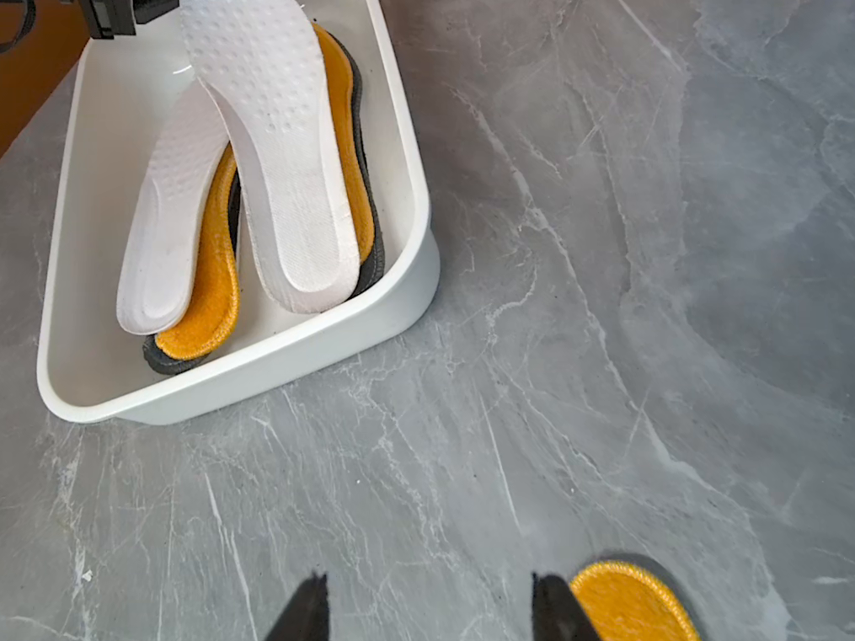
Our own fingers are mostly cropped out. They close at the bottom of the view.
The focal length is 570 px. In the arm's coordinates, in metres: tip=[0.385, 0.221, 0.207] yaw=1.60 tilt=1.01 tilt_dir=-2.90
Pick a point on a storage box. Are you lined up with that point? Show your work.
Storage box: pixel (252, 381)
Spot straight below the gripper: (569, 619)
Error right in the picture ≈ -0.158 m
Error up in the picture ≈ 0.108 m
Picture right, in the arm's axes = (cos(yaw), sin(yaw)) = (cos(1.60), sin(1.60)) = (-0.029, 1.000)
Picture up, in the arm's axes = (-sin(yaw), cos(yaw)) = (-1.000, -0.029)
Move = error right × picture right + error up × picture up = -0.158 × (-0.029, 1.000) + 0.108 × (-1.000, -0.029) = (-0.103, -0.161) m
New position = tip + move = (0.385, 0.221) + (-0.103, -0.161) = (0.282, 0.060) m
Length of the move = √((-0.103)² + (-0.161)²) = 0.191 m
Lined up (within 0.02 m)? 0.191 ≥ 0.02, so no
